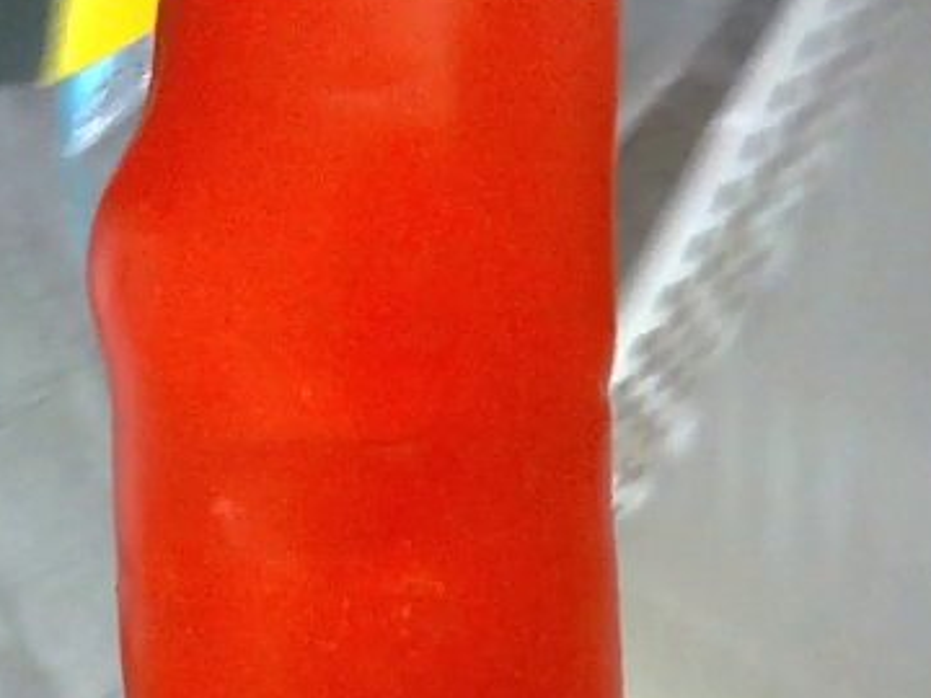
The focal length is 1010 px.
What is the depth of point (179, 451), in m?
0.062
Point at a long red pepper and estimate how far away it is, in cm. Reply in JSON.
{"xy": [353, 246], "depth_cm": 5.9}
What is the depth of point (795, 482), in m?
0.306
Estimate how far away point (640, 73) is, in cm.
35.0
